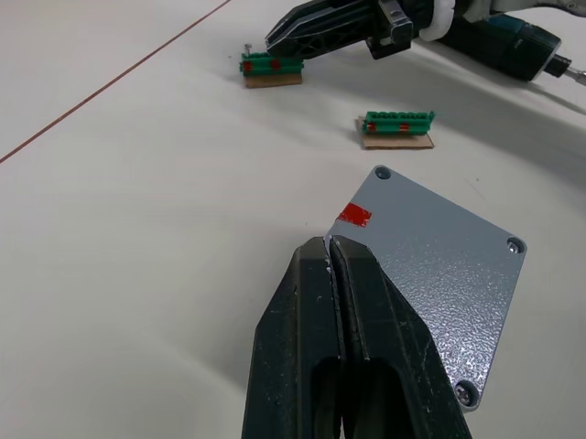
point column 249, row 77 z distance from camera:
27.7 cm
point column 479, row 192 depth:
24.3 cm
point column 397, row 294–point column 347, row 338 distance:
1.4 cm
camera depth of point column 347, row 338:
6.3 cm
camera range to point column 320, row 21:
24.5 cm
camera-to-point column 397, row 294 distance:
7.0 cm
